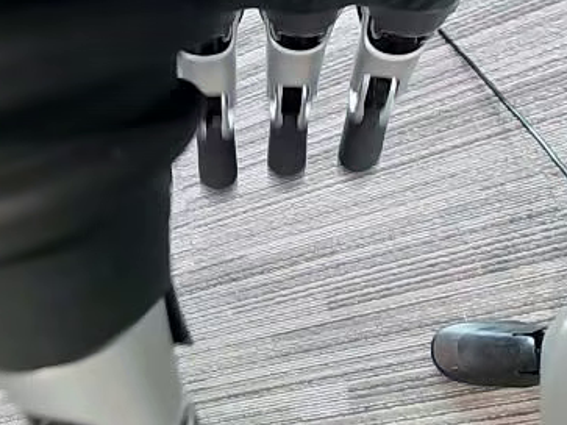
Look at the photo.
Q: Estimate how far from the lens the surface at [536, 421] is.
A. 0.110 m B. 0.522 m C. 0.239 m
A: B
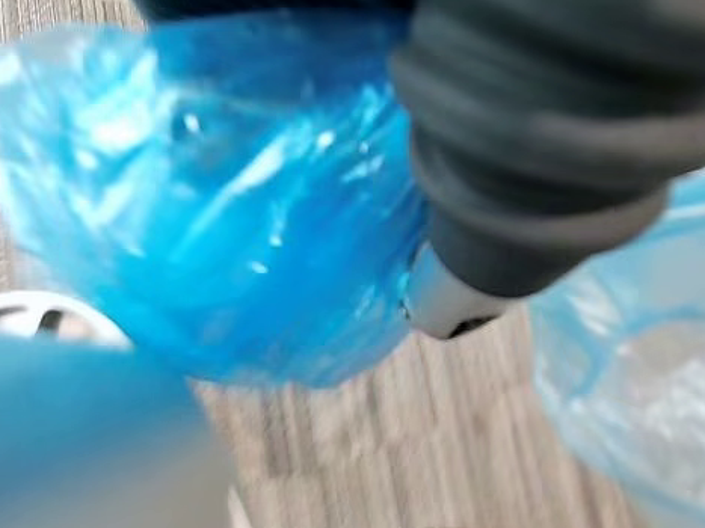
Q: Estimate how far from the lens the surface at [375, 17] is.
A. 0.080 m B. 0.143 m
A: A
